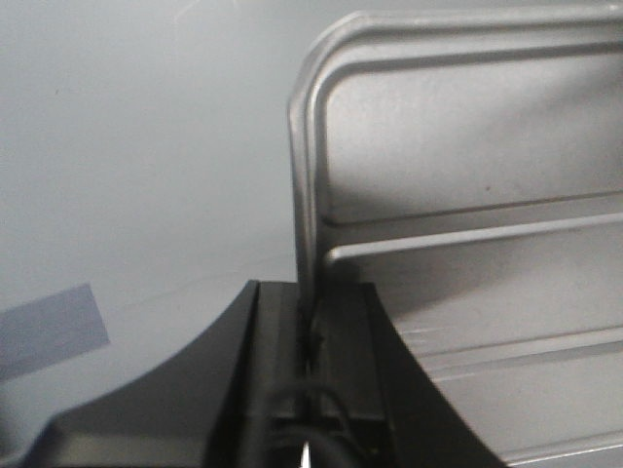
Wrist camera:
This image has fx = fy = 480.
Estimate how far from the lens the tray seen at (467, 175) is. Around 0.120 meters.
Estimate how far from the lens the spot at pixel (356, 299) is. Around 0.103 meters.
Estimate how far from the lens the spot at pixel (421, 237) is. Around 0.116 meters.
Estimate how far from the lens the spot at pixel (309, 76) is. Around 0.102 meters.
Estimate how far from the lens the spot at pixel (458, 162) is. Around 0.118 meters.
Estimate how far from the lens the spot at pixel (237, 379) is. Around 0.075 meters.
